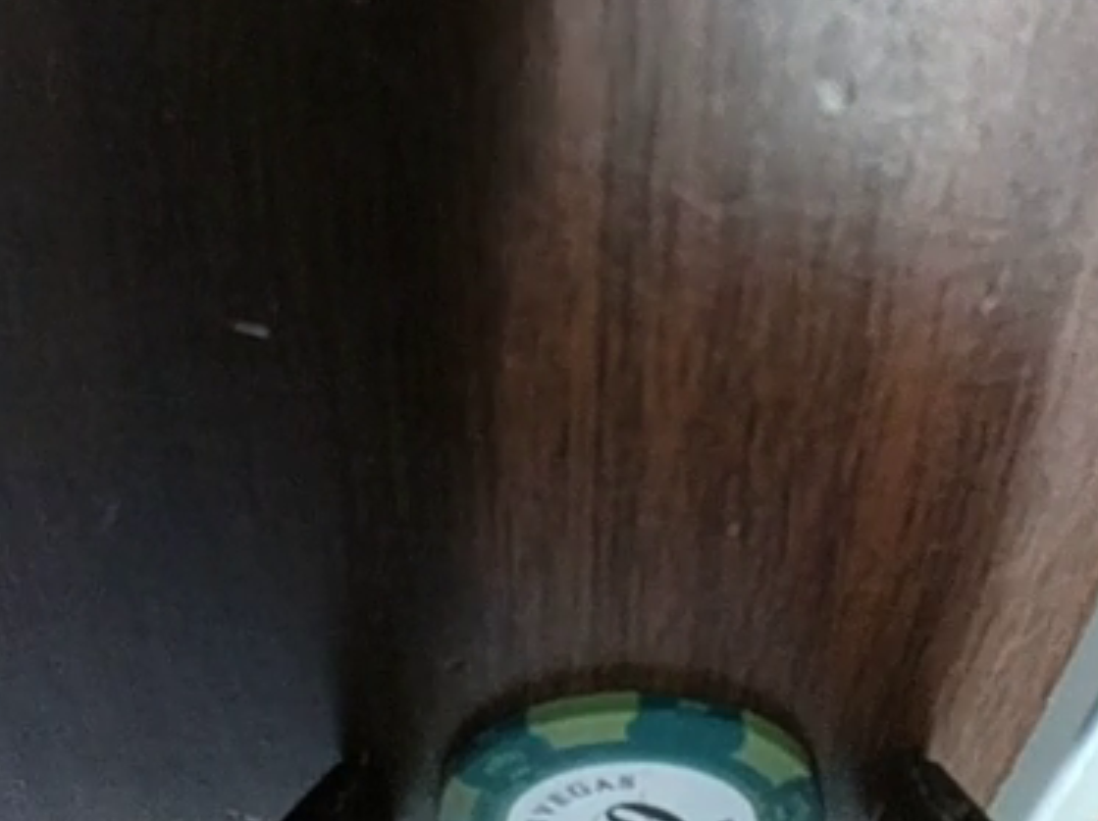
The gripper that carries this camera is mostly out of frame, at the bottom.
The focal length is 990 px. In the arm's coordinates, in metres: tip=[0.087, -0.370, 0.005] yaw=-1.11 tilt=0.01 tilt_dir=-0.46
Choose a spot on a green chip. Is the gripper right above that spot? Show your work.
Green chip: at (631, 810)
Going straight down, the gripper lands at: (636, 814)
Error right in the image ≈ -0.001 m
Error up in the image ≈ 0.005 m
Image right, in the arm's axes = (cos(yaw), sin(yaw)) = (cos(-1.11), sin(-1.11)) = (0.445, -0.896)
Image up, in the arm's axes = (-sin(yaw), cos(yaw)) = (0.896, 0.445)
Move = error right * image right + error up * image up = -0.001 * (0.445, -0.896) + 0.005 * (0.896, 0.445) = (0.004, 0.003) m
Target = tip + move = (0.087, -0.370) + (0.004, 0.003) = (0.091, -0.367) m
Length of the move = sqrt(0.004^2 + 0.003^2) = 0.005 m
Lined up (within 0.02 m)? 0.005 < 0.02, so yes
